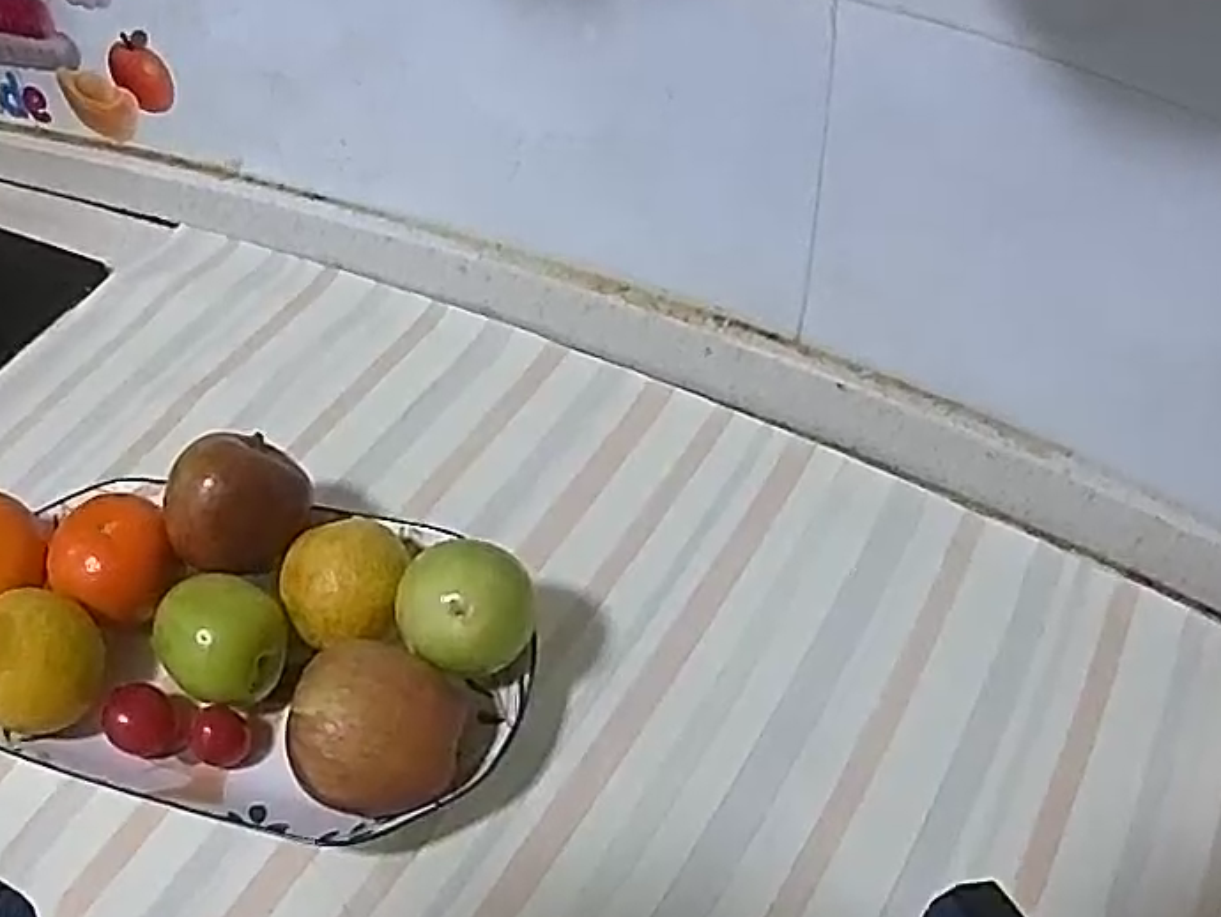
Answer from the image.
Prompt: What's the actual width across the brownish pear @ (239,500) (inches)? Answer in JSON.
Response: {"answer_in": 2.6}

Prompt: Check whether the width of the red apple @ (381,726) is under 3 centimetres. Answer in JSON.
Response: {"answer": false}

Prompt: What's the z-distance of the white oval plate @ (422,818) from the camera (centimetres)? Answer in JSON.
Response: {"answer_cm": 43.8}

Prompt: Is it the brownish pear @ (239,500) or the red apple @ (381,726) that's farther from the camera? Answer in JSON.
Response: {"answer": "brownish pear"}

